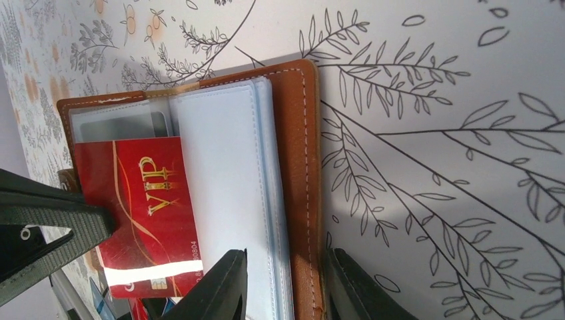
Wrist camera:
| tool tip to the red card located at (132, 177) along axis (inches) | 1.8 |
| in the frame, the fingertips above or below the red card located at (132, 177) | below |
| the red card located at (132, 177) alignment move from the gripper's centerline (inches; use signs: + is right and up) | [-3.0, 0.3] |
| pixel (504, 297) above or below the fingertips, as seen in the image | below |
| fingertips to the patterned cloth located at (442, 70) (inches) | 2.8 |
